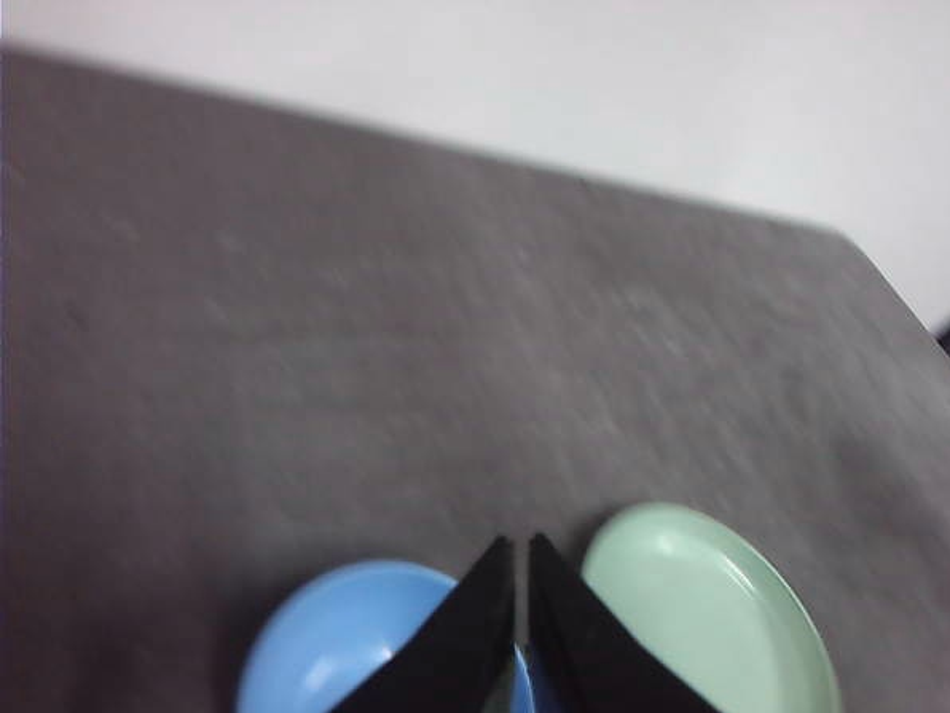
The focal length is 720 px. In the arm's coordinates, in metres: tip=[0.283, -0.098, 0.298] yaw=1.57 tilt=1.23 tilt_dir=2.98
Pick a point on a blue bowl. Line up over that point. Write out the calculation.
Blue bowl: at (325, 672)
Where the gripper would land: below the image
Gap right in the image ~ 0.012 m
Gap up in the image ~ 0.101 m
Image right, in the arm's axes = (cos(yaw), sin(yaw)) = (cos(1.57), sin(1.57)) = (0.001, 1.000)
Image up, in the arm's axes = (-sin(yaw), cos(yaw)) = (-1.000, 0.001)
Move = gap right * image right + gap up * image up = 0.012 * (0.001, 1.000) + 0.101 * (-1.000, 0.001) = (-0.101, 0.012) m
Target = tip + move = (0.283, -0.098) + (-0.101, 0.012) = (0.182, -0.086) m
Distance to move = sqrt((-0.101)**2 + 0.012**2) = 0.102 m
Lined up already (within 0.02 m)? 0.102 >= 0.02, so no
